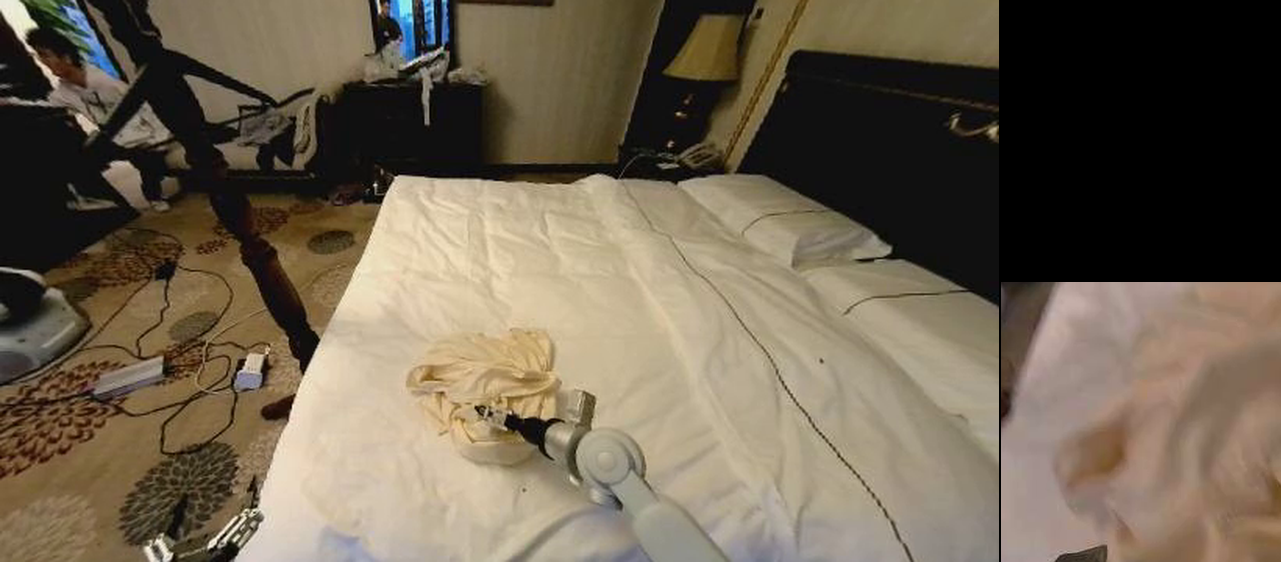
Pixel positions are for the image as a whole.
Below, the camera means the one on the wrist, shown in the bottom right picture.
range to the spot at pixel (1015, 348) - 320 cm
range to the spot at pixel (1061, 431) - 54 cm
range to the spot at pixel (1105, 397) - 52 cm
range to the spot at pixel (1081, 343) - 64 cm
range to the spot at pixel (1128, 326) - 58 cm
range to the spot at pixel (1103, 458) - 37 cm
the spot at pixel (1201, 337) depth estimate - 33 cm
3D dist the spot at pixel (1081, 343) to the spot at pixel (1105, 397) - 15 cm
